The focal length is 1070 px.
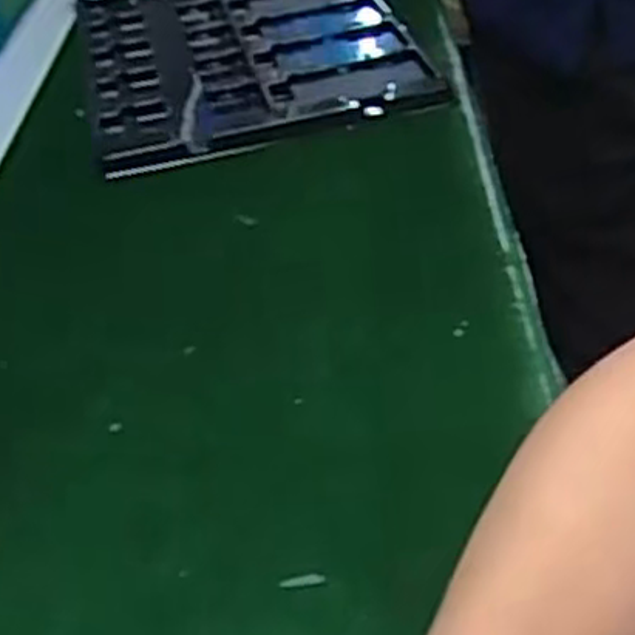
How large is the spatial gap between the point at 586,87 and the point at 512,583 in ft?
1.865

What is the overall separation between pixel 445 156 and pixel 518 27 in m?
0.226

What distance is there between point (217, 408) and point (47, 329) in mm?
127

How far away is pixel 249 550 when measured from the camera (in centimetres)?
39.1

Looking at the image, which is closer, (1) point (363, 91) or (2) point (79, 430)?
(2) point (79, 430)

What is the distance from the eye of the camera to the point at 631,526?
1.006 ft

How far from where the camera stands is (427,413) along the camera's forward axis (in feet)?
1.476

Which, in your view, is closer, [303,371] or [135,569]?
[135,569]

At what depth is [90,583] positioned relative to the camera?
15.43 inches

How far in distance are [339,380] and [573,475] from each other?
16.2cm

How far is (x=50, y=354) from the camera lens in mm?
516

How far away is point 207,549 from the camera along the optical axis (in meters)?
0.394

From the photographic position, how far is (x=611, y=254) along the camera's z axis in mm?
906

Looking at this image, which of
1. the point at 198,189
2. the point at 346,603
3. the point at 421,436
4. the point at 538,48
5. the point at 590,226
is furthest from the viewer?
the point at 590,226

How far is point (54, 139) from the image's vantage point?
0.672 meters

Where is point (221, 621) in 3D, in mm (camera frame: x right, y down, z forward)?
(-32, 103, 373)

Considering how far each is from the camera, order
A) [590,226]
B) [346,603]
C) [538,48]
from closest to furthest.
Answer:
[346,603] < [538,48] < [590,226]

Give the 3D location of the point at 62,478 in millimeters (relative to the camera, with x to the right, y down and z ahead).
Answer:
(-101, 64, 438)

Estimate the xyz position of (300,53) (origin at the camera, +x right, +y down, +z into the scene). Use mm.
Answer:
(-12, -183, 738)

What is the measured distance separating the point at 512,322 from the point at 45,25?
52.5cm

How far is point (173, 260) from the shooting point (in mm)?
585

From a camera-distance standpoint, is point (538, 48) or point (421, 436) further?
point (538, 48)

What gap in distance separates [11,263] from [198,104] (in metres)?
0.180
